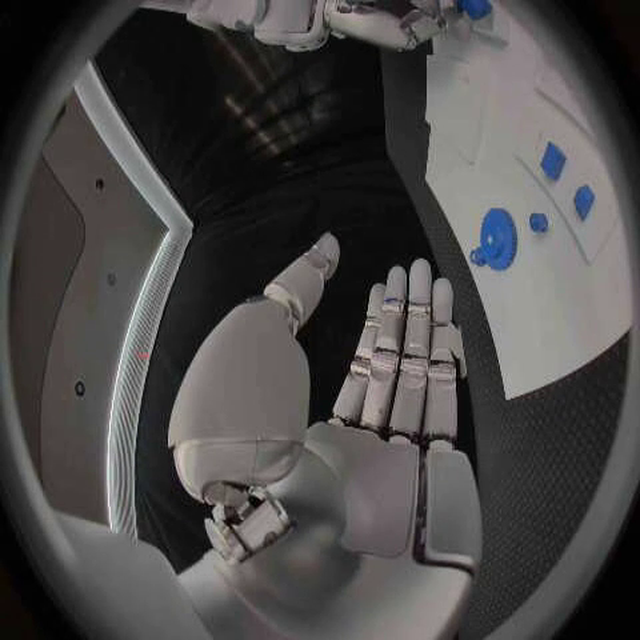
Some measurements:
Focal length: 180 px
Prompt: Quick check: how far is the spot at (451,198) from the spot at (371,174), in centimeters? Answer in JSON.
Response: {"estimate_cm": 91.3}

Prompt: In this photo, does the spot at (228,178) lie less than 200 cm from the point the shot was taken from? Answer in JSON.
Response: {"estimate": true}

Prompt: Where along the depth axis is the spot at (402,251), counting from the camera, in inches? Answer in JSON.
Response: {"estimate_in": 28.6}

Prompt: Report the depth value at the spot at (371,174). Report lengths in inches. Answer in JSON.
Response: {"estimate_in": 36.7}

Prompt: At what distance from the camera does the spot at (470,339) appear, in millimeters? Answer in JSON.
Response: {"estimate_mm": 220}

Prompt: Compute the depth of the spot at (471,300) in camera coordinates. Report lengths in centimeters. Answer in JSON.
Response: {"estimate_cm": 20.9}

